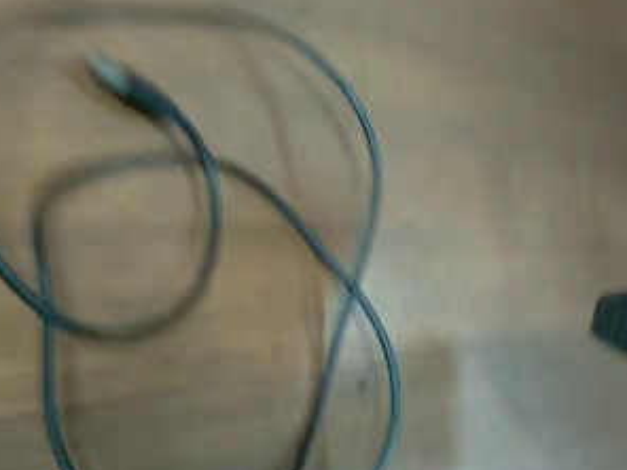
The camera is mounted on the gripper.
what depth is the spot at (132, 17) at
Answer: 25.6 cm
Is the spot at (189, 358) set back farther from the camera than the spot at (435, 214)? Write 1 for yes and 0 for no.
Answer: 0
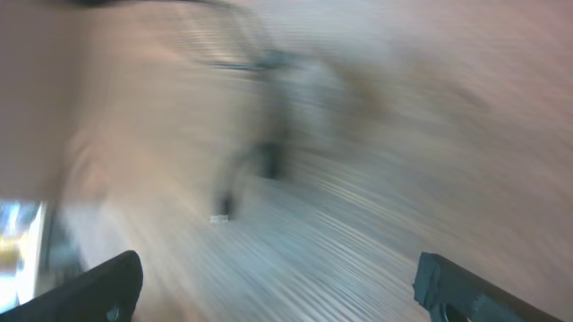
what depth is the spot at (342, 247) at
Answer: 17.9 cm
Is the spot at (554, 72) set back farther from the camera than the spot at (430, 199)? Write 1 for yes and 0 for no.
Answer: 0
